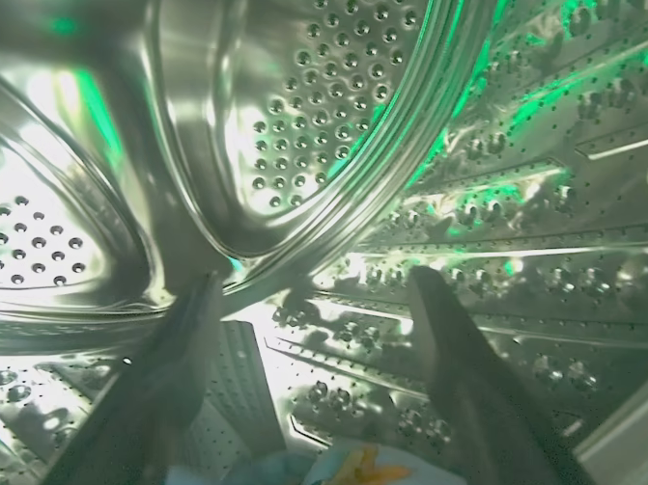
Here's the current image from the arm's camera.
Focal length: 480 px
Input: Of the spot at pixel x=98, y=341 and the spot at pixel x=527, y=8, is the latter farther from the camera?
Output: No.
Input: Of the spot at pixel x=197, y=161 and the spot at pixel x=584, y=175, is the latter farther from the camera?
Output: No.
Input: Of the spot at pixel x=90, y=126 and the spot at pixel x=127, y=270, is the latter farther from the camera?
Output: Yes.
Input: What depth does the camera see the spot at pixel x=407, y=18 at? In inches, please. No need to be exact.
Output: 12
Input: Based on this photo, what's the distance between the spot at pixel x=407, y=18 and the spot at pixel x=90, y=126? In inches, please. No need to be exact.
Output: 8
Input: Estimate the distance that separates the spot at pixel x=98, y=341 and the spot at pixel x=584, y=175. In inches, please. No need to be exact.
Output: 13
